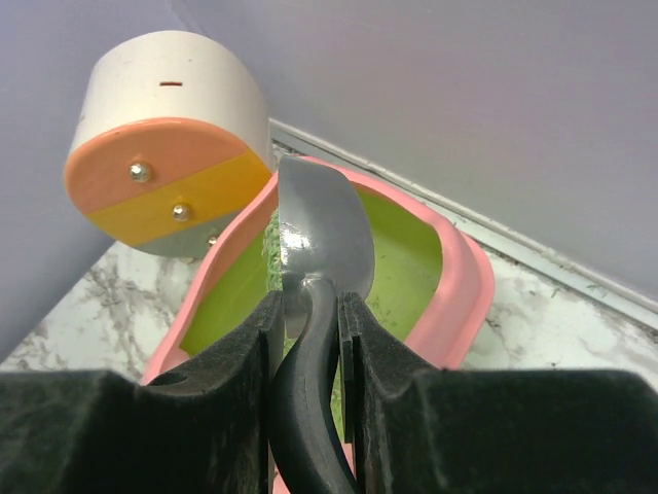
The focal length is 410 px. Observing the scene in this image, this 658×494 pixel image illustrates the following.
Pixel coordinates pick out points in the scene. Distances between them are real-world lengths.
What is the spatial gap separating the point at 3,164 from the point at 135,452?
684 mm

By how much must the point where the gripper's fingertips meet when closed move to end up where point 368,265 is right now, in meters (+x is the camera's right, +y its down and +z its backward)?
(0.023, -0.011, -0.026)

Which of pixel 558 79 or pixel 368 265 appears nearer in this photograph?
pixel 368 265

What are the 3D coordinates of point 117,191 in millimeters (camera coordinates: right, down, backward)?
(-237, -63, -447)

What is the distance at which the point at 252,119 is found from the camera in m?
0.482

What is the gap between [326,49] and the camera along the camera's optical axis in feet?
1.478

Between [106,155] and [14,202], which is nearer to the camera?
[106,155]

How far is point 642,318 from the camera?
40.8 centimetres

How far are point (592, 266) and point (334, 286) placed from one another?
0.404 m

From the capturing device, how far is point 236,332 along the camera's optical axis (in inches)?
4.04

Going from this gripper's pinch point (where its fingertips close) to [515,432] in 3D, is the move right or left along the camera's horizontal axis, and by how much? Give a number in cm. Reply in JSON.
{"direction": "right", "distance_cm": 2.1}

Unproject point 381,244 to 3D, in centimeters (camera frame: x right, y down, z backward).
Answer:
(6.6, -0.6, -52.4)

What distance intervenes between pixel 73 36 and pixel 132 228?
0.927 feet

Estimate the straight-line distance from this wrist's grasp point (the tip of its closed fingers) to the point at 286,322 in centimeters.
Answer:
1.4

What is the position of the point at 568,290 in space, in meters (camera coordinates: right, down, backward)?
(0.261, 0.046, -0.441)

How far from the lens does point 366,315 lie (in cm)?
11.7

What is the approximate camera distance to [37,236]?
62.8 cm

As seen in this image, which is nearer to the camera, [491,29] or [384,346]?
[384,346]

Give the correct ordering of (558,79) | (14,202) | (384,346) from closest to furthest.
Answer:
1. (384,346)
2. (558,79)
3. (14,202)

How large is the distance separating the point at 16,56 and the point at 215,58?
0.265 m

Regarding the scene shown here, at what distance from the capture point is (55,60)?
0.539 meters

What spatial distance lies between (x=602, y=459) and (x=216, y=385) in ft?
0.172

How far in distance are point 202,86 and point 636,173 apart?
413 millimetres

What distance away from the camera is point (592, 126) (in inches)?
12.02

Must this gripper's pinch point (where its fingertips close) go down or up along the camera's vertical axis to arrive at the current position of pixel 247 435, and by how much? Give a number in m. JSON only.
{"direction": "down", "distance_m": 0.017}

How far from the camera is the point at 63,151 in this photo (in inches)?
23.51

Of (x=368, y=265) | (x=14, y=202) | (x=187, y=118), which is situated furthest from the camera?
(x=14, y=202)
